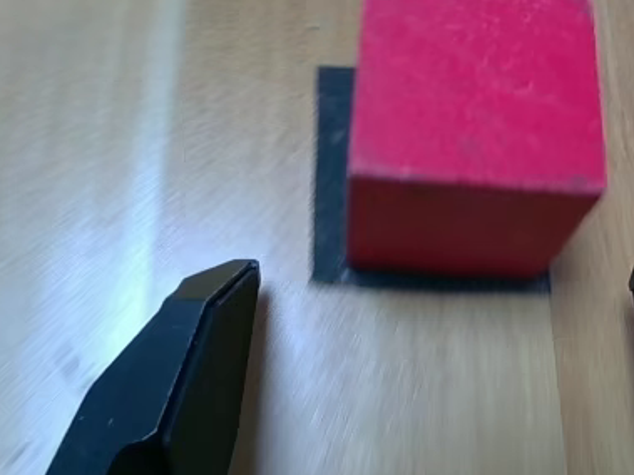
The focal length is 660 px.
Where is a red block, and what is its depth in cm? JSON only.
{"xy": [477, 122], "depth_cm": 10.7}
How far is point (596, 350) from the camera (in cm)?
13.5
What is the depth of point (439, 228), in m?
0.119
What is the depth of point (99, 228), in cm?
13.7
